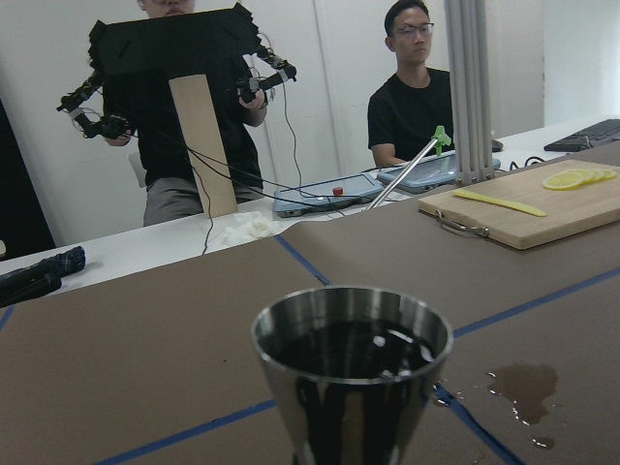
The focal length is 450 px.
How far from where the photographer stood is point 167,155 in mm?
1539

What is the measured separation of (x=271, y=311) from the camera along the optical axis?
0.182 meters

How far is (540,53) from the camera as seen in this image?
2384mm

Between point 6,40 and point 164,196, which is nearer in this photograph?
point 164,196

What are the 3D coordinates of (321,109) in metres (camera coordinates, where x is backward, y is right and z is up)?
(-2.718, 0.063, 0.755)

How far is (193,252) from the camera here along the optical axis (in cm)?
106.1

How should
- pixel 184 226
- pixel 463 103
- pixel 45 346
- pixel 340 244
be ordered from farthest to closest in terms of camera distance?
pixel 184 226
pixel 463 103
pixel 340 244
pixel 45 346

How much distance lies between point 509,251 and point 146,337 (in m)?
0.441

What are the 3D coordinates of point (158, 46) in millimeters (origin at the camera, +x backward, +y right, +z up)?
(-1157, -391, 486)

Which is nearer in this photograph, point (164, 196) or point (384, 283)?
point (384, 283)

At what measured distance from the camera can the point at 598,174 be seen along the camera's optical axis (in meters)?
0.700

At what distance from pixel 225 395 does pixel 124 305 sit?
0.898ft

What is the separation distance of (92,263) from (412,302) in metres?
1.083

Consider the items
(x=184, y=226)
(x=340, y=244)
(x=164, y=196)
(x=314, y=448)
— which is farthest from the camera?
(x=164, y=196)

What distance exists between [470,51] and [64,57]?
2107mm

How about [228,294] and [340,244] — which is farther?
[340,244]

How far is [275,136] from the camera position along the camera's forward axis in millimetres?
2661

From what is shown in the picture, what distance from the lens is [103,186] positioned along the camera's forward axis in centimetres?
239.0

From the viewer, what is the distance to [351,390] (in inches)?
5.44

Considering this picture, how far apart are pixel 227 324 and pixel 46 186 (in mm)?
2213

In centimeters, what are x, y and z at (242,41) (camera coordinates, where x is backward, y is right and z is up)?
(-122.1, -18.4, 52.6)

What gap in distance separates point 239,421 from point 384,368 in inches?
8.42

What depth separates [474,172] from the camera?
2.712 ft
